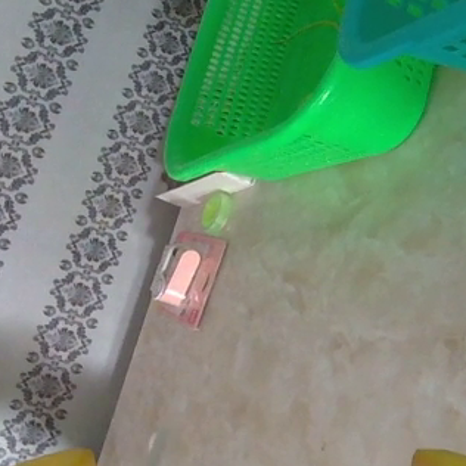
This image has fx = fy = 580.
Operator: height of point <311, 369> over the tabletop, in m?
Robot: 0.000
